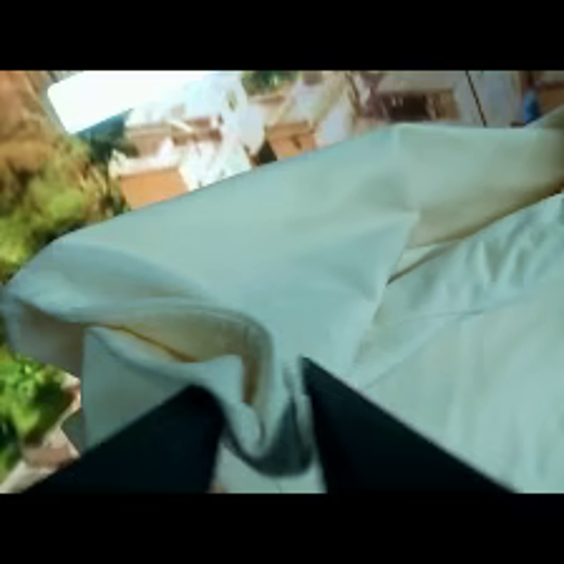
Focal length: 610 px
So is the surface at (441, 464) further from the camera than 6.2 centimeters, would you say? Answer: Yep
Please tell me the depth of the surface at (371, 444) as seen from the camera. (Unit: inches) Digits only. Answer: 5.2
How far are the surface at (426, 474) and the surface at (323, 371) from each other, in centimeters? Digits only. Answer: 5.0
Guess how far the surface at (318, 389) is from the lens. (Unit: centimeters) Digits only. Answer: 15.7
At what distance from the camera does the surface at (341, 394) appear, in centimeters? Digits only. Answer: 15.0
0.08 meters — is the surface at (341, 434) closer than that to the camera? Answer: Nope
